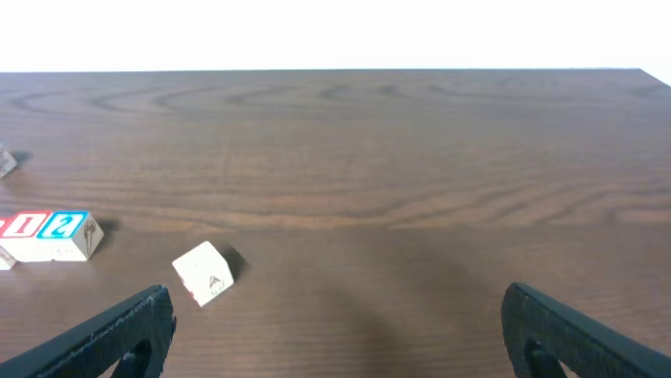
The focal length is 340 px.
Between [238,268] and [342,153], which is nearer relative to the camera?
[238,268]

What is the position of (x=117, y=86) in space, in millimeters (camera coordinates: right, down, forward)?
(-321, -151, 505)

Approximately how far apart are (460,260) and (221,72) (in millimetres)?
455

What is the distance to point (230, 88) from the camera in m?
0.506

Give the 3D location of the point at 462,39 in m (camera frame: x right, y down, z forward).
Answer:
(0.216, -0.246, 0.561)

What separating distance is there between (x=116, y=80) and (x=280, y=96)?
260 mm

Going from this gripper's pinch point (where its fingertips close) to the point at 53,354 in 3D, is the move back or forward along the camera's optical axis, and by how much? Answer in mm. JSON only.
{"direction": "back", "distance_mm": 33}

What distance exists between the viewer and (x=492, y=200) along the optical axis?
34.4 cm

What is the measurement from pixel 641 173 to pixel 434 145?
22.8cm

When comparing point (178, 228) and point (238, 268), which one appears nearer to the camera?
point (238, 268)

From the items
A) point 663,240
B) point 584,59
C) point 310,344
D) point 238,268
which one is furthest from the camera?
point 584,59

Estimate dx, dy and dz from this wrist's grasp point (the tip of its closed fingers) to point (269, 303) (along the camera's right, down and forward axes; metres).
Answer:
(-0.047, 0.054, 0.163)

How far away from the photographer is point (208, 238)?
11.90 inches

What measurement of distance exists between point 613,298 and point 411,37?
0.452 metres

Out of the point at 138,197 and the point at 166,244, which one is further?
the point at 138,197

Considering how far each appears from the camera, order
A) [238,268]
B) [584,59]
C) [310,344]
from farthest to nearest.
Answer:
[584,59]
[238,268]
[310,344]

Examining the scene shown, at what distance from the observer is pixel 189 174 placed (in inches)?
14.35

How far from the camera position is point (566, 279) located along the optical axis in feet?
0.909

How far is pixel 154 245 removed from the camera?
0.296 metres

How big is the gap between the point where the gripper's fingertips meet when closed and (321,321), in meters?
0.166

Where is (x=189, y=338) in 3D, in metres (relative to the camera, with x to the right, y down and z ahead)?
(-0.101, 0.106, 0.238)

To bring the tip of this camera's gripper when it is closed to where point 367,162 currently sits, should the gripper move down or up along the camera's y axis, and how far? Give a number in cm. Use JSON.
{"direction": "up", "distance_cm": 6.3}

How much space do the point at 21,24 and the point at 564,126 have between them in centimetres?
80.6

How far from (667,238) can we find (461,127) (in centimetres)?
22.9

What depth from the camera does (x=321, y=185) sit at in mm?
356

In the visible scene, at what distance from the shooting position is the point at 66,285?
0.267 meters

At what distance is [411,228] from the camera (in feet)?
1.034
